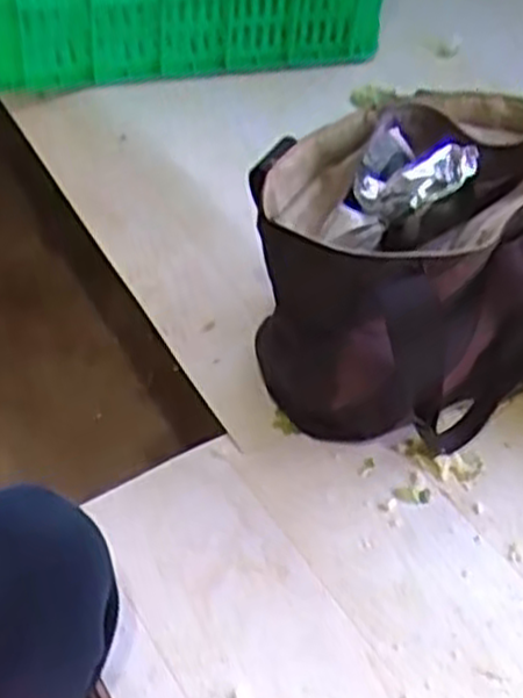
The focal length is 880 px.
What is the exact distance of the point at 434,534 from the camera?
660 mm

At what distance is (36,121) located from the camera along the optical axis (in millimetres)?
1053

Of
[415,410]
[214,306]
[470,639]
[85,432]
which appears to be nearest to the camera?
[470,639]

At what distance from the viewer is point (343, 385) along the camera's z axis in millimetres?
669

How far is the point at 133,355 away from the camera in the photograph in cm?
124.6

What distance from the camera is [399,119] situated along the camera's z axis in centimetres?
71.8

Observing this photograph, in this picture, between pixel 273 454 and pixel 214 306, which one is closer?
pixel 273 454

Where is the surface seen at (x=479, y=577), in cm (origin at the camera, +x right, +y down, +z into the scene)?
(15.6, 16.5, 63.3)

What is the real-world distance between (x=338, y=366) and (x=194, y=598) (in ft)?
0.648

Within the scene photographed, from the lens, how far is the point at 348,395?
678 millimetres

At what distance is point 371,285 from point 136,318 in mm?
712

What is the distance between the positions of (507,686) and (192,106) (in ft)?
2.619

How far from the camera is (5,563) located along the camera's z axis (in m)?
0.440

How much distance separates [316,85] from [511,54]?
11.22 inches

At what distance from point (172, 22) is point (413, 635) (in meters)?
0.849

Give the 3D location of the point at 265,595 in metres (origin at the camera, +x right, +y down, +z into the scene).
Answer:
(0.003, 0.173, 0.610)

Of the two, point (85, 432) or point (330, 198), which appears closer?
point (330, 198)

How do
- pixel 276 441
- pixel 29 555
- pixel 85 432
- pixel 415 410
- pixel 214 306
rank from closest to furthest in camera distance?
pixel 29 555 < pixel 415 410 < pixel 276 441 < pixel 214 306 < pixel 85 432

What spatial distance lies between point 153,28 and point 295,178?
539 millimetres

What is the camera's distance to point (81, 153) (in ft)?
3.469

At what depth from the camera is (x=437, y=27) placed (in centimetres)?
129.6

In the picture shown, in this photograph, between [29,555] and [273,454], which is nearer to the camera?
[29,555]

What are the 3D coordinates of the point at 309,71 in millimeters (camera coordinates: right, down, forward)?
(63, -370, 1219)
